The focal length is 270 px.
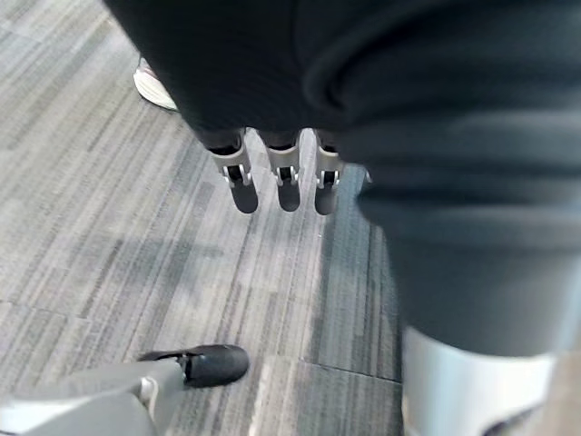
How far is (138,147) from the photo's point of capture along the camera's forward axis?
0.58m

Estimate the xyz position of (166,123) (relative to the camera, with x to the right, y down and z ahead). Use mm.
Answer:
(-295, -231, 613)

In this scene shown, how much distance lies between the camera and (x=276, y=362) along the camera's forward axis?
20.46 inches

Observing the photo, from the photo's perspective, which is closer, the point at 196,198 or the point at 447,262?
the point at 447,262

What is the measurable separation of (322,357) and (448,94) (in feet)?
1.89

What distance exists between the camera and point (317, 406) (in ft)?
1.69

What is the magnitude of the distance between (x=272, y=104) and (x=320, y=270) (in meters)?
0.55

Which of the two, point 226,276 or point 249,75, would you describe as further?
point 226,276

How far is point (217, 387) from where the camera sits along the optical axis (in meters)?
0.48

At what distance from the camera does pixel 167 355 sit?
448 millimetres

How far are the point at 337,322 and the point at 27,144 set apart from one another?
0.70 m

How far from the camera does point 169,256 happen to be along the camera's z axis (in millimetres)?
526

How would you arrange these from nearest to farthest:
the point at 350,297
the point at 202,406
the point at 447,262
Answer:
the point at 447,262 < the point at 202,406 < the point at 350,297

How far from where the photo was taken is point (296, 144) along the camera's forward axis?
0.16m

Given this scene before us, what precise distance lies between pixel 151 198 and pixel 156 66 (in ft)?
1.82

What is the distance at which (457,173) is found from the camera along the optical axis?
4.4cm

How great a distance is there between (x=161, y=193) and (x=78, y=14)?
509 mm

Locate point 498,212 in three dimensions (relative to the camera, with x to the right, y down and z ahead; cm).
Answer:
(3.1, -0.2, 4.4)

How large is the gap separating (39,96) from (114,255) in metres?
0.38

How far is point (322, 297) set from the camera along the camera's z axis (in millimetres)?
584

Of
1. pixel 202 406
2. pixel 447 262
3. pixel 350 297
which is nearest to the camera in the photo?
pixel 447 262

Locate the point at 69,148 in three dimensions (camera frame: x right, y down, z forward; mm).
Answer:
(-452, -154, 541)

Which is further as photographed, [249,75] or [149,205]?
[149,205]
